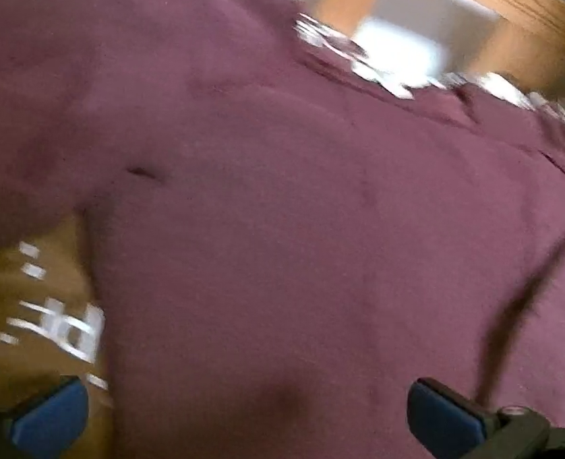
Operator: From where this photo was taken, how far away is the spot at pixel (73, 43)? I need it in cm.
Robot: 20 centimeters
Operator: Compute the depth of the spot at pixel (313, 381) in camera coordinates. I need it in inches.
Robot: 8 inches
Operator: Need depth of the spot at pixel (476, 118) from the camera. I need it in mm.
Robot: 415 millimeters
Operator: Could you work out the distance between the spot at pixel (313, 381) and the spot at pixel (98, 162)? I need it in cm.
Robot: 13 centimeters
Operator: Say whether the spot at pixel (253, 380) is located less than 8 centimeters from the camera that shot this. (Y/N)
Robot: N
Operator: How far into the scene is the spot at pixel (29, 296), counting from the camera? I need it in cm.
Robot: 18 centimeters
